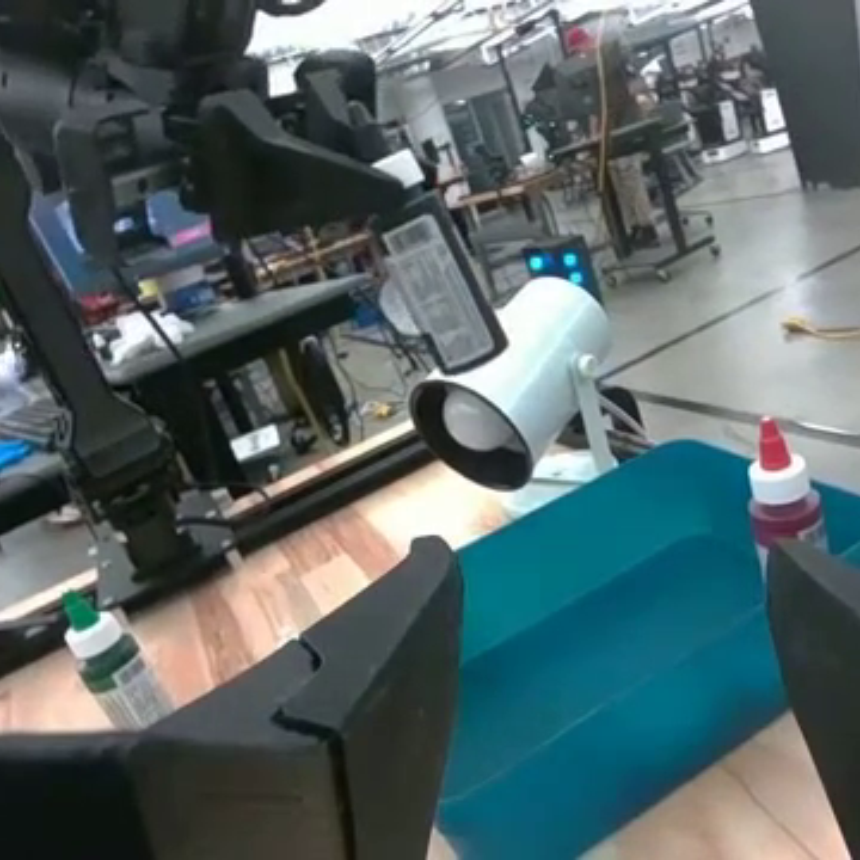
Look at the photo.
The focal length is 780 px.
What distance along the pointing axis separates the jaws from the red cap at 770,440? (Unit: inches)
~10.0 in
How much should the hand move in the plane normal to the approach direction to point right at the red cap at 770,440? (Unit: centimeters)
9.9 cm to the right / 7.9 cm down
